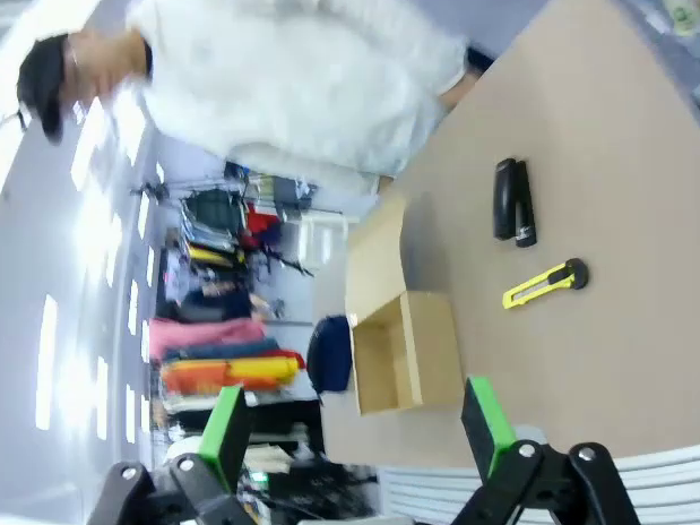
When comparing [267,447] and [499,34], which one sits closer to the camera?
[499,34]

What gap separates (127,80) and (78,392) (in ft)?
14.00

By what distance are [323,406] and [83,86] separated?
3.533 feet

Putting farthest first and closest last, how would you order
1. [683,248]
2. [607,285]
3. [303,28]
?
[303,28] > [607,285] > [683,248]

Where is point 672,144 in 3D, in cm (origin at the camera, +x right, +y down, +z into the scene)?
(33.5, -12.5, 31.9)

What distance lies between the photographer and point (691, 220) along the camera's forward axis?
0.30 meters

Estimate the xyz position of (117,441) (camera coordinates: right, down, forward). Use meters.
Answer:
(-3.636, 2.773, 5.227)

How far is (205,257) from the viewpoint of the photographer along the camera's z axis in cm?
494.8

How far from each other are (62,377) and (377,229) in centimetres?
388.0

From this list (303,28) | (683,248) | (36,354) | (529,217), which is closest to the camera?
(683,248)

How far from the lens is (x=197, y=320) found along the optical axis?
229.6cm

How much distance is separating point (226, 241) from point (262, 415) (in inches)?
117.39

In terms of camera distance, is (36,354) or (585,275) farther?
(36,354)

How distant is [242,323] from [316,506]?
5.723 feet

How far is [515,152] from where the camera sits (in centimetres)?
54.8

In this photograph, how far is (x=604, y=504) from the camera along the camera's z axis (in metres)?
0.07

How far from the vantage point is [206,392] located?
6.748 feet

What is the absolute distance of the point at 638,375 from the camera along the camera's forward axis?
0.34 metres

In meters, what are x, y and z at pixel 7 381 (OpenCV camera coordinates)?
(-2.306, 0.785, 1.968)

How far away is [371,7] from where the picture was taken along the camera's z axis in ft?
2.15

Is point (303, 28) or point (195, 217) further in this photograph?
point (195, 217)

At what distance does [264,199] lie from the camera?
408.6 centimetres

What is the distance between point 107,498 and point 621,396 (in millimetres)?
462
